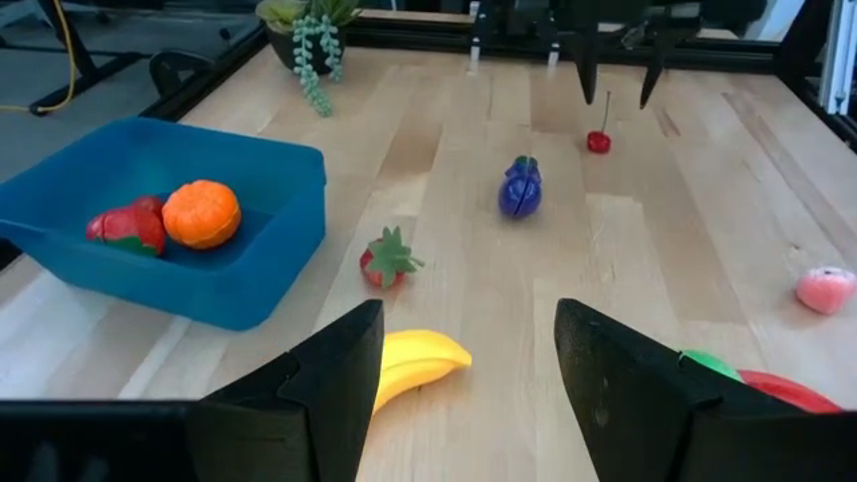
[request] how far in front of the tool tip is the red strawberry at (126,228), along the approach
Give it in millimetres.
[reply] 178 mm
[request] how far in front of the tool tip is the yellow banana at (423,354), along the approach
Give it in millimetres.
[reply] 100 mm
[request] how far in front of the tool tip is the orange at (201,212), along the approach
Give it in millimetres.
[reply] 196 mm
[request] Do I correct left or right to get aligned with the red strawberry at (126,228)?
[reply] left
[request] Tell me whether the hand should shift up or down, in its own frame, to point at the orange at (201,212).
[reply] down
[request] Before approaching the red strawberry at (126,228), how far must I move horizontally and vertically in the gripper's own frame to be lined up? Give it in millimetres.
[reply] 217 mm left; 33 mm down
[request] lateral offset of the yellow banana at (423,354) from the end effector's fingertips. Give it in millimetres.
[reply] 15 mm left
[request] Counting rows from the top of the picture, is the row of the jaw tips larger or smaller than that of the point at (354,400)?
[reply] smaller
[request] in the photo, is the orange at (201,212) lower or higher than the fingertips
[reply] higher
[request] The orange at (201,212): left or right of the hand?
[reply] left
